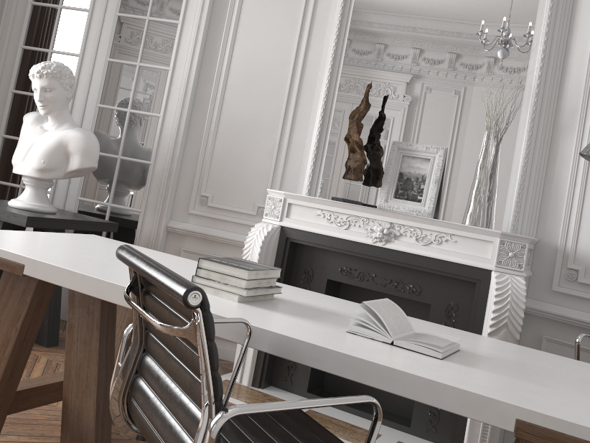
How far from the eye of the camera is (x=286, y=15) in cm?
421

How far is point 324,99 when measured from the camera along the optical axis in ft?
13.3

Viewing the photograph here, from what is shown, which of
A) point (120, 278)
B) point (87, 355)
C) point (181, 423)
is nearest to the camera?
point (181, 423)

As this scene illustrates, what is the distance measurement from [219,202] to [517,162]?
1.90 metres

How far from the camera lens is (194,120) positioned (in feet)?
14.1

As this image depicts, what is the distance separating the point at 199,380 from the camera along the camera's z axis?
1.19 metres

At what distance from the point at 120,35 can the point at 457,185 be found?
251cm

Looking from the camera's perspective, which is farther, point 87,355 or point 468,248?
point 468,248

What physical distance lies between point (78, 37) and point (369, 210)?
248cm

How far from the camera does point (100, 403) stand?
8.03 ft

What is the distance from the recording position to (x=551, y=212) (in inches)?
139

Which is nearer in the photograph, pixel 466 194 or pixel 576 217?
pixel 576 217

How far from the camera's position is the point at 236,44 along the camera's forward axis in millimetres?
4261

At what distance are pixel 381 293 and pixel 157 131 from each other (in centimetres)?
183

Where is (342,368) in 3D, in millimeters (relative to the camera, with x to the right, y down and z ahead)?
(116, 359, 1617)

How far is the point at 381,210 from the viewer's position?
3.48 m

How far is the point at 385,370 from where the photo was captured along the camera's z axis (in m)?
1.57

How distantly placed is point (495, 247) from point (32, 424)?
7.45ft

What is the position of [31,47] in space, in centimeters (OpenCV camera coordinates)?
(-192, -126, 443)

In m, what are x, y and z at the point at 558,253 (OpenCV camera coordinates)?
(1.40, 0.16, 3.48)

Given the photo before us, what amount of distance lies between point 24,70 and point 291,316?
3456 mm

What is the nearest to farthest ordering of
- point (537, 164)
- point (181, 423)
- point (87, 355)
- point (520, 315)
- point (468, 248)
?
1. point (181, 423)
2. point (87, 355)
3. point (520, 315)
4. point (468, 248)
5. point (537, 164)

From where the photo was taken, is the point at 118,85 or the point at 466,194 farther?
the point at 118,85
